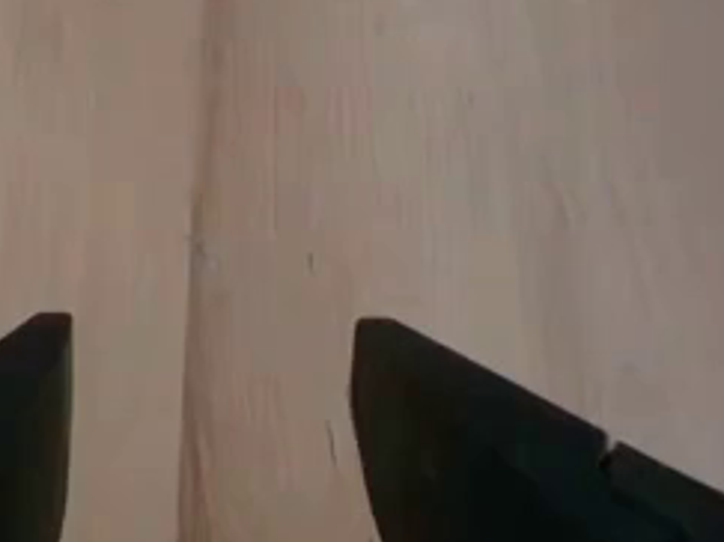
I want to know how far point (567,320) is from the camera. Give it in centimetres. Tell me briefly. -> From where the picture was taken, point (567,320) is about 20.6 cm away.
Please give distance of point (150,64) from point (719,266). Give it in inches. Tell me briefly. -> Taking depth into account, point (150,64) and point (719,266) are 5.0 in apart.
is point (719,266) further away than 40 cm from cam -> No
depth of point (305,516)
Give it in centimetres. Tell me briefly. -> Point (305,516) is at a depth of 18.5 cm.
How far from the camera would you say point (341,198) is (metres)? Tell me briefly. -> The distance from the camera to point (341,198) is 0.211 m.
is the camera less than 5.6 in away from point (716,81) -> No
